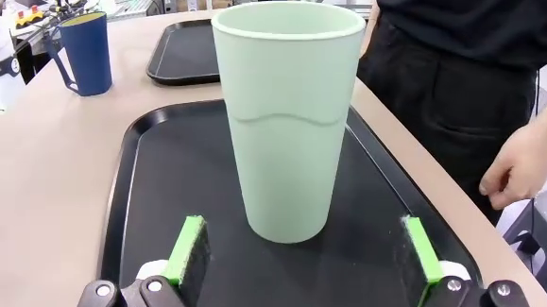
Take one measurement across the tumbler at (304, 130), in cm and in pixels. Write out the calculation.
Physical span: about 16.9 cm
Opposite edges: (284, 1), (320, 230)
Apparent span = sqrt((320 - 284)^2 + (230 - 1)^2) = 232 px
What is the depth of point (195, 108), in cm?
40.6
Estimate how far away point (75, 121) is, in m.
0.39
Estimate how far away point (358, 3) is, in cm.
366.1
